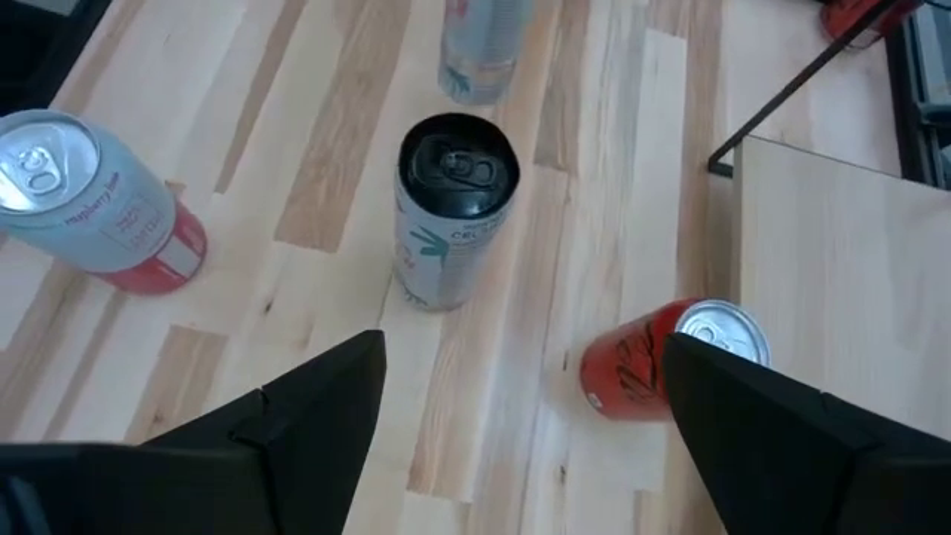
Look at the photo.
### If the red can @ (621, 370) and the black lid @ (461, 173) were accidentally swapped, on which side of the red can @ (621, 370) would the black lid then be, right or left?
right

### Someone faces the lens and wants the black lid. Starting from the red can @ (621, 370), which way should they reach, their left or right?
right

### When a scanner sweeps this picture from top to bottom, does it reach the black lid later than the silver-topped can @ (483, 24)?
yes

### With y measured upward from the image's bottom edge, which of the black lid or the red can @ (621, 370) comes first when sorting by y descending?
the black lid

